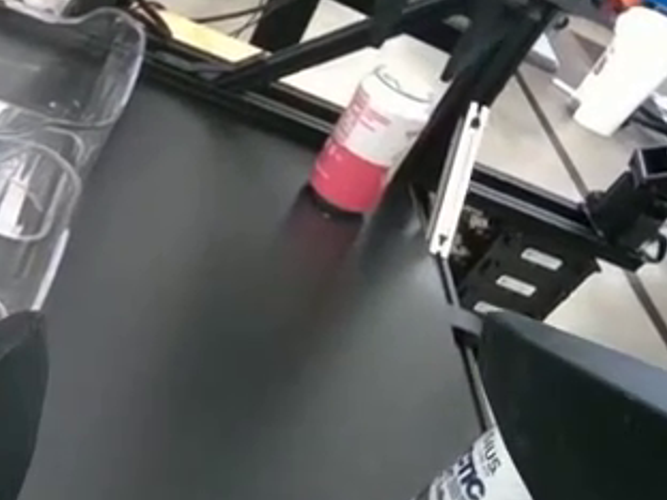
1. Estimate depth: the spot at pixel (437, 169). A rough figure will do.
76 cm.
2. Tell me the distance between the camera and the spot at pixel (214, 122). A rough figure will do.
67 cm.
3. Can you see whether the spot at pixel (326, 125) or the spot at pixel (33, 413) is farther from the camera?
The spot at pixel (326, 125).
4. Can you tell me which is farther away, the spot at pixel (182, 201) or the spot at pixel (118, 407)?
The spot at pixel (182, 201).
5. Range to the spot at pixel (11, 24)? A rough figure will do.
57 cm.
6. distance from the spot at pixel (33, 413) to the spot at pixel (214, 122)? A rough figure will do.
59 cm.
